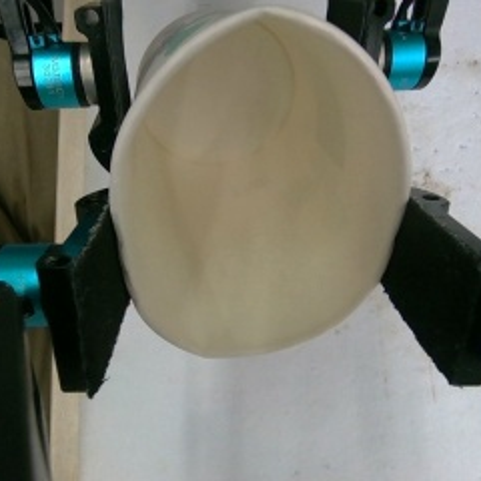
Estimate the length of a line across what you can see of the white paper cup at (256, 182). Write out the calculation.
True size ≈ 6.1 cm
Opposite edges: (113, 182), (407, 182)
Size in pixels = 407 - 113 = 294 px
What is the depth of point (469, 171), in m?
0.23
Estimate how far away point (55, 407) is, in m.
0.20
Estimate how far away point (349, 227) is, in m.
0.11
